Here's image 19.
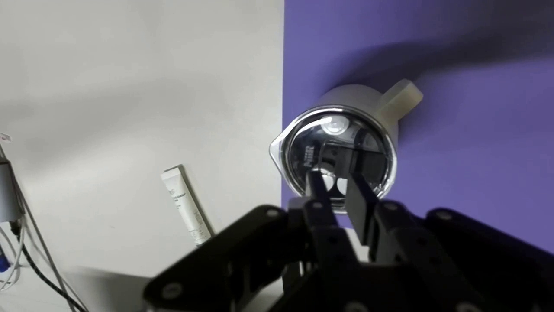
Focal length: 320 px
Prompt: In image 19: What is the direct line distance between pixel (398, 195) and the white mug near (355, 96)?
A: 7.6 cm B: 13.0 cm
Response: B

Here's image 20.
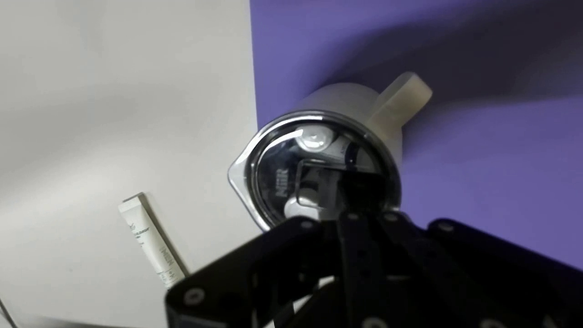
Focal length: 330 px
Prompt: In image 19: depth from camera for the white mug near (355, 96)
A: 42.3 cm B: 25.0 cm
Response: B

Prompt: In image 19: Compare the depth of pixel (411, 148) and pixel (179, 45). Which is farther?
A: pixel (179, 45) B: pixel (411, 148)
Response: A

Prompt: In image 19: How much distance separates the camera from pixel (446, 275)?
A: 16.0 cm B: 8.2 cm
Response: B

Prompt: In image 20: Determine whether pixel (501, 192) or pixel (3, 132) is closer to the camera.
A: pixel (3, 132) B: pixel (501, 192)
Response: B

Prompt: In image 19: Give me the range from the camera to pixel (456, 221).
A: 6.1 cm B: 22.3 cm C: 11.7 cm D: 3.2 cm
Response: C

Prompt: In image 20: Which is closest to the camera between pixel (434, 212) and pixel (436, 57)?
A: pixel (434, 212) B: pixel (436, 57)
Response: B

